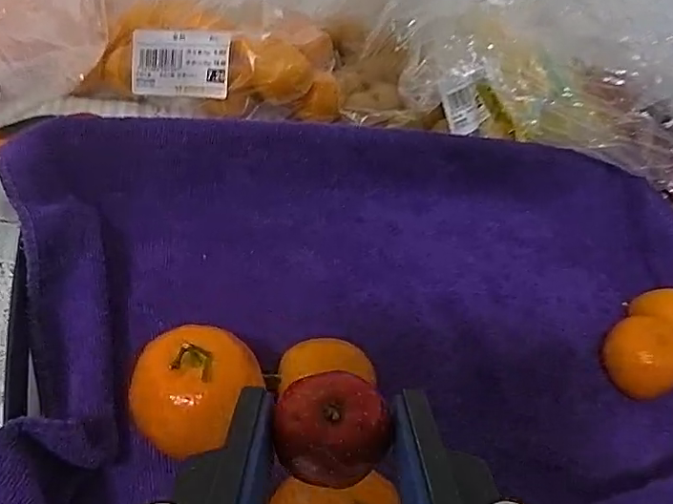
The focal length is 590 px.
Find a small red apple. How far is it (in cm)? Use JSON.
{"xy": [332, 423], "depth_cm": 10.8}
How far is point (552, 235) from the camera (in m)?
0.318
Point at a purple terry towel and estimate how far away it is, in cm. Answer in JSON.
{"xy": [481, 268], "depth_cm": 28.4}
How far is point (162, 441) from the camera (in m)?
0.166
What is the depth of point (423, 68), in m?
0.311
